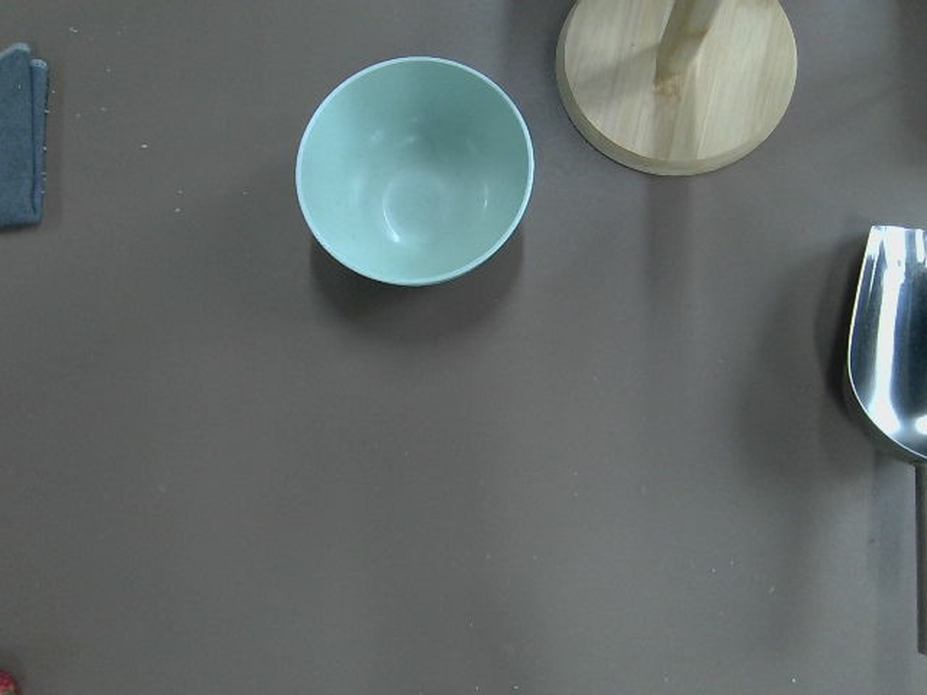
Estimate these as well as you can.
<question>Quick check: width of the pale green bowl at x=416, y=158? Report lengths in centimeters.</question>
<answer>13.3</answer>
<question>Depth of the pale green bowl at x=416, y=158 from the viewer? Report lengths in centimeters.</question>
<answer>42.4</answer>
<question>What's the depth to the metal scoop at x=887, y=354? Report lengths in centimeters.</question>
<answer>37.2</answer>
